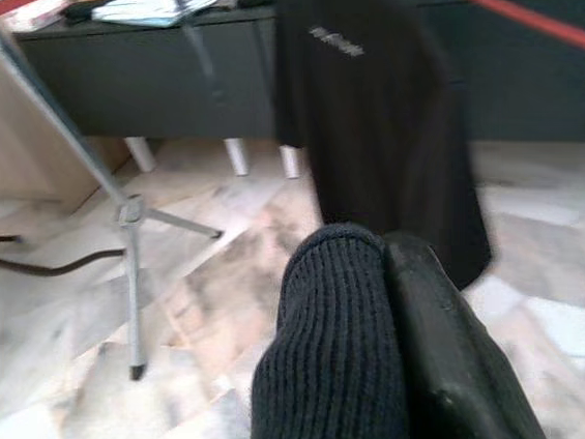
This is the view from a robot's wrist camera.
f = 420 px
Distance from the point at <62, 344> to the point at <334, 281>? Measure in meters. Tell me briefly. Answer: approx 1.159 meters
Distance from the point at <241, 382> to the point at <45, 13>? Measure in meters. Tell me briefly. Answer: approx 1.133 meters
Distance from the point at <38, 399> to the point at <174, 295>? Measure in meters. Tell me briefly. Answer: approx 0.359 meters
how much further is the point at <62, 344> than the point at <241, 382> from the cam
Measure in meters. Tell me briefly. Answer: Estimated 0.157 meters.
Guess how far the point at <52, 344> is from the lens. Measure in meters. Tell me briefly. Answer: Roughly 1.041 meters.
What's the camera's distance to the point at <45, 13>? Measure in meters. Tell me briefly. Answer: I'd estimate 1.197 meters.
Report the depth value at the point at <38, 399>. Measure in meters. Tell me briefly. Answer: Close to 0.933 meters.
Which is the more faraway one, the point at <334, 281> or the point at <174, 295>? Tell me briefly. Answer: The point at <174, 295>, it's more distant.
